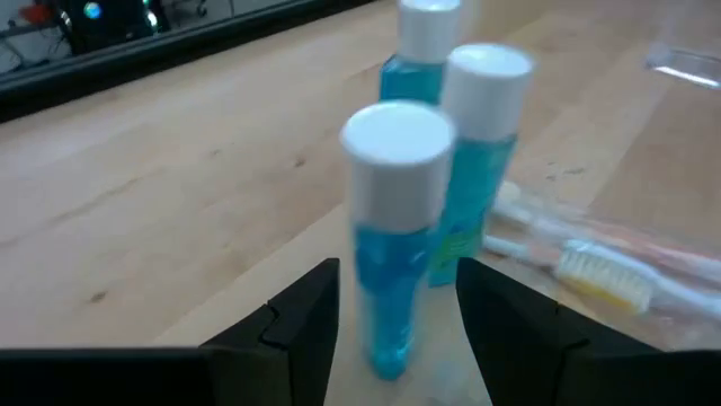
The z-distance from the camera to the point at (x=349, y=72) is 29.2 cm.
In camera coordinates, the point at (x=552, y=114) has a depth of 25.5 cm.
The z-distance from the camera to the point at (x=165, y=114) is 24.1 cm.
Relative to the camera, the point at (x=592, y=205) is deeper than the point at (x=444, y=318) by 4.8 cm.
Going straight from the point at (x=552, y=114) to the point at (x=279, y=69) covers 20.9 cm.
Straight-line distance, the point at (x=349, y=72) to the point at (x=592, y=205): 19.7 cm.
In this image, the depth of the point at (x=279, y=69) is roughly 29.3 cm.
